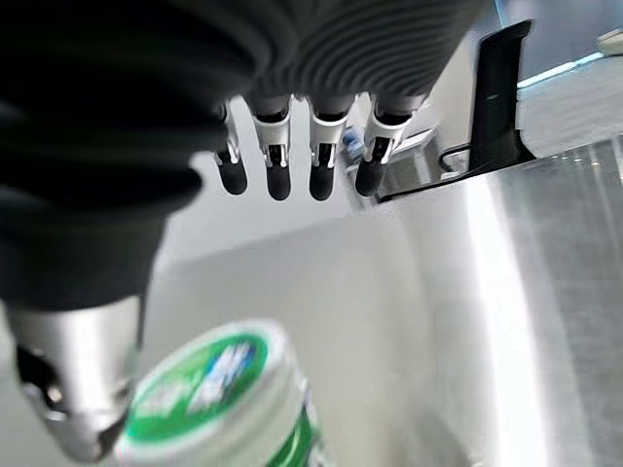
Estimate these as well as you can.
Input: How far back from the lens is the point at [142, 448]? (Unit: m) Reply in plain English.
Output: The point at [142, 448] is at a depth of 0.120 m.
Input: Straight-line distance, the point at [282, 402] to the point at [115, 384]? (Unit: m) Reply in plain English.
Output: The Euclidean distance from the point at [282, 402] to the point at [115, 384] measures 0.085 m.
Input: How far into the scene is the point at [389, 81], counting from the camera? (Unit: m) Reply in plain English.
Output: Relative to the camera, the point at [389, 81] sits at a depth of 0.074 m.
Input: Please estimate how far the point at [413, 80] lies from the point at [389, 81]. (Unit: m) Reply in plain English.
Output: From the point at [413, 80] to the point at [389, 81] it is 0.006 m.
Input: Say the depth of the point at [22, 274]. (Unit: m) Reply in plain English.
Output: In camera coordinates, the point at [22, 274] has a depth of 0.047 m.
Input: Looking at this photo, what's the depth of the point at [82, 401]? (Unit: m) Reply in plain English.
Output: The photo places the point at [82, 401] at a depth of 0.059 m.
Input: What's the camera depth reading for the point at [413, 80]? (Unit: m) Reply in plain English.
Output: From where the picture was taken, the point at [413, 80] is about 0.075 m away.
